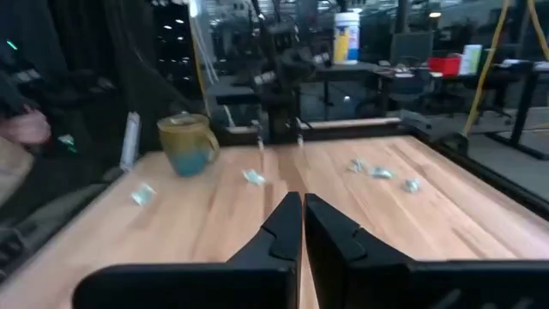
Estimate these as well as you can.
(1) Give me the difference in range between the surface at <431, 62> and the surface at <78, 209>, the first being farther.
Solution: 195.1cm
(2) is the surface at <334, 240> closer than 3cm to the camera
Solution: no
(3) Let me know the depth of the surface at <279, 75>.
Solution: 54.6cm
